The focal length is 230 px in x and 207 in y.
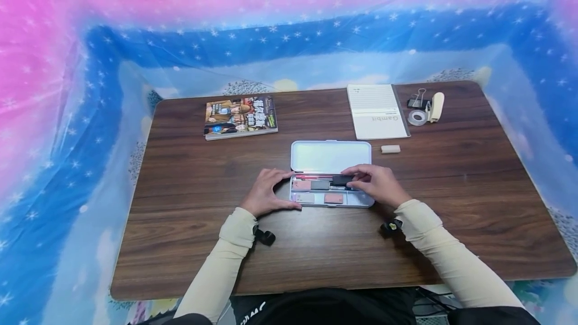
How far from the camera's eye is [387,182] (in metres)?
0.46

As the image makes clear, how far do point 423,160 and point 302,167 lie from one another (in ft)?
1.05

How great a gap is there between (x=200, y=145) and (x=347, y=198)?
16.69 inches

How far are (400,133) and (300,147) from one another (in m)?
0.29

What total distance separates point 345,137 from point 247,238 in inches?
15.18

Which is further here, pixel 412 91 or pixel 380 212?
pixel 412 91

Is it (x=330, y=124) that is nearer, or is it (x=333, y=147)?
(x=333, y=147)

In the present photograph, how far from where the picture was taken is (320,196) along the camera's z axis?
0.55 m

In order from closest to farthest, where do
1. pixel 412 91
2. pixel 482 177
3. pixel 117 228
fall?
pixel 117 228 < pixel 482 177 < pixel 412 91

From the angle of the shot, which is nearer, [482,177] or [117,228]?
[117,228]

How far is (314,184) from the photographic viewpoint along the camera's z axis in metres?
0.56

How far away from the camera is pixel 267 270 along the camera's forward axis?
49.1cm

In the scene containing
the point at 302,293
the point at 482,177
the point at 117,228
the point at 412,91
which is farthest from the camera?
the point at 412,91

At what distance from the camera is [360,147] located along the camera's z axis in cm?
57.7

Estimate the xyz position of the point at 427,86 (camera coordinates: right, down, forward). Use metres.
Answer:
(0.429, -0.275, 0.721)

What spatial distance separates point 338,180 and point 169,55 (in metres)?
0.54

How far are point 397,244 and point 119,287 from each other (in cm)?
61.4

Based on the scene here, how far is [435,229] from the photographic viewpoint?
1.356 feet

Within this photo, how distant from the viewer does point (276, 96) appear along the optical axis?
2.293ft

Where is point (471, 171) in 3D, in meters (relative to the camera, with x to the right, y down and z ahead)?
(0.460, 0.022, 0.584)

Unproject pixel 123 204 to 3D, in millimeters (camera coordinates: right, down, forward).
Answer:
(-394, 106, 525)

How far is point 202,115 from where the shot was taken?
0.67 metres

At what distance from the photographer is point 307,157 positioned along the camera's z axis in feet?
1.88
